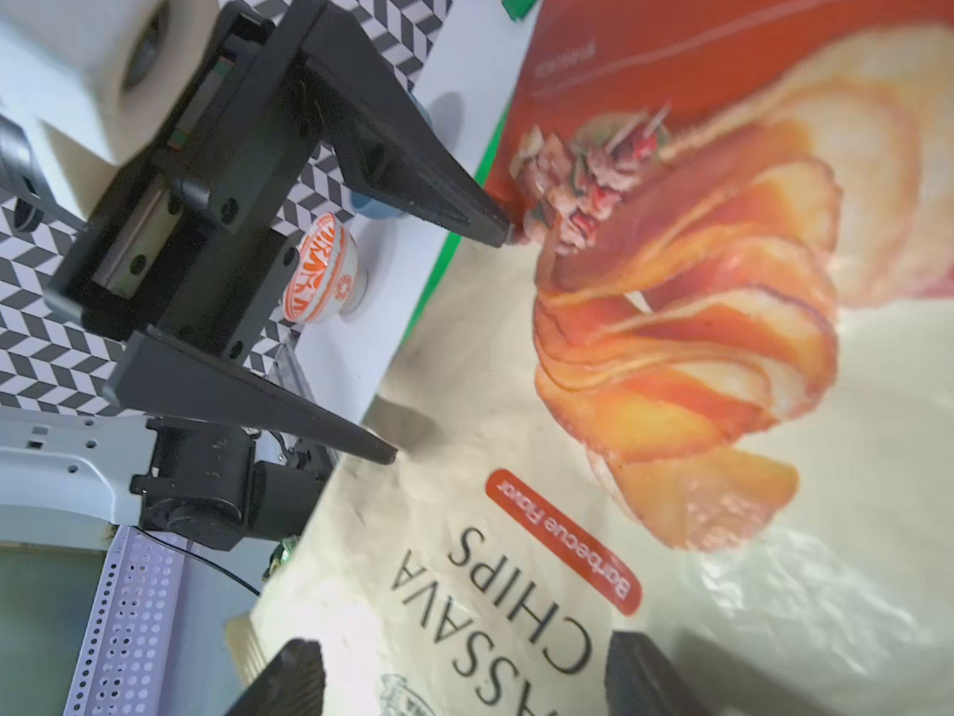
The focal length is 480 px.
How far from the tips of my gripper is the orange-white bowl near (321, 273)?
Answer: approximately 40.2 cm
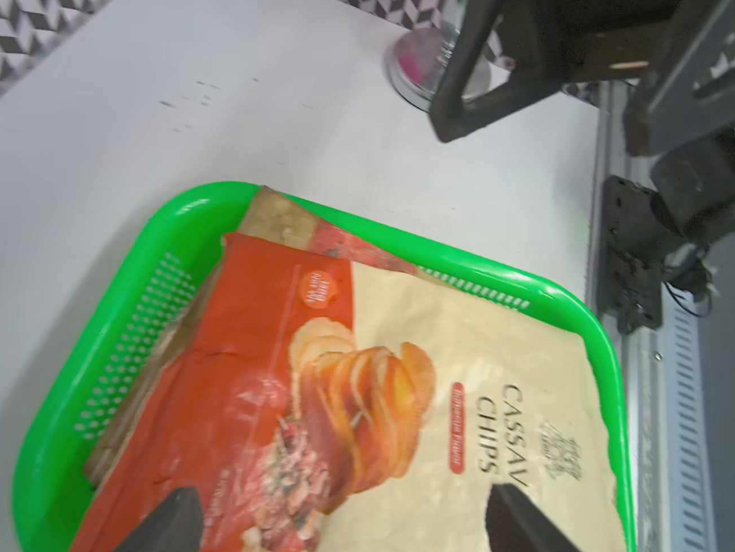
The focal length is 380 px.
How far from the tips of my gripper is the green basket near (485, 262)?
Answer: approximately 25.7 cm
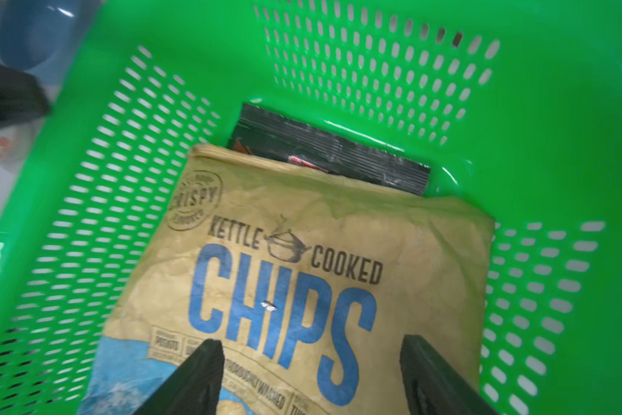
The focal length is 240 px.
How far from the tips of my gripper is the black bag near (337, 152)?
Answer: approximately 13.6 cm
